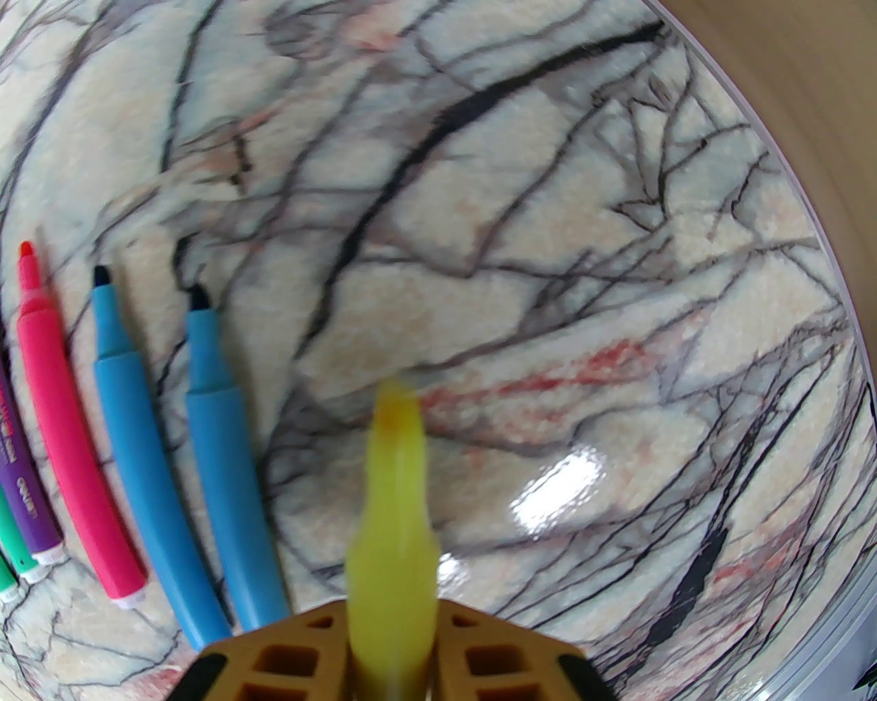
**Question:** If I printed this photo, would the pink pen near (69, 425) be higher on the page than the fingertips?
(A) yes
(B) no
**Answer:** A

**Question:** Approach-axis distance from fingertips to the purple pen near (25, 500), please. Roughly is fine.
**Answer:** 2 centimetres

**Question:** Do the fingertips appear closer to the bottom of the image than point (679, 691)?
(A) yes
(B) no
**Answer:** B

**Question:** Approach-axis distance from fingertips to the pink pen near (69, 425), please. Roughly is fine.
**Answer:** 3 centimetres

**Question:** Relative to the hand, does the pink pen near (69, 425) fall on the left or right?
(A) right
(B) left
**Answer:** B

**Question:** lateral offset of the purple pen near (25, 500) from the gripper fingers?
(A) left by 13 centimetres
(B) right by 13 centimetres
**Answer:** A

